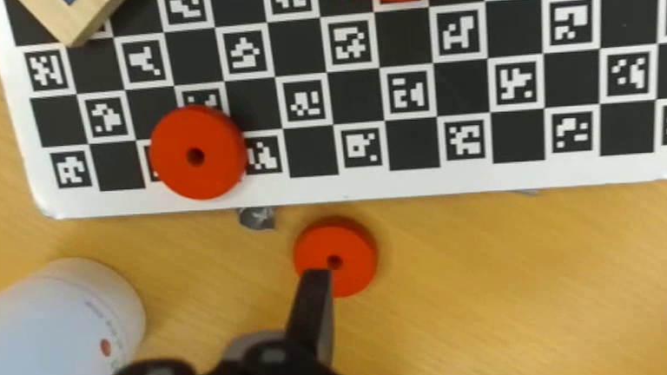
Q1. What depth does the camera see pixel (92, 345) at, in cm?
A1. approx. 26.2 cm

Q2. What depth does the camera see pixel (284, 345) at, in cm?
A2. approx. 11.7 cm

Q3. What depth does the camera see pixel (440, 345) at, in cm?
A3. approx. 29.7 cm

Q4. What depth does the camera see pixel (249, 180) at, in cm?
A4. approx. 25.8 cm

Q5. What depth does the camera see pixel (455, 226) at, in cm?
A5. approx. 27.4 cm

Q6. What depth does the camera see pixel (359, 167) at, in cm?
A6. approx. 25.0 cm

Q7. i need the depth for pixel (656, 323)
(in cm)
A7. approx. 27.7 cm

